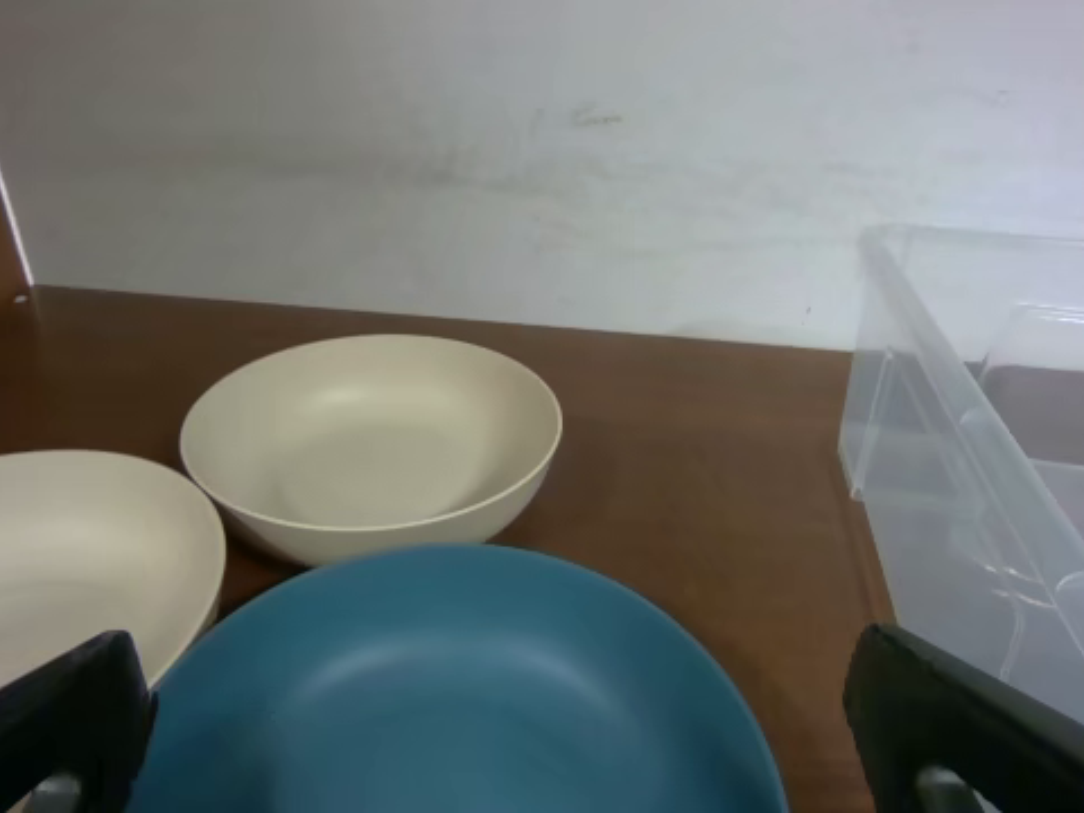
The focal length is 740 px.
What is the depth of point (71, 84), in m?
0.595
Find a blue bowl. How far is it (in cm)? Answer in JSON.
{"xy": [450, 678], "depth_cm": 29.3}
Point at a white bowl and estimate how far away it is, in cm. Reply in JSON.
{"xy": [371, 443], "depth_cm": 45.6}
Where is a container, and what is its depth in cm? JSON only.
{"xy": [1069, 477], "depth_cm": 44.4}
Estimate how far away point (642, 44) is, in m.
0.518
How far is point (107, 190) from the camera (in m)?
0.636
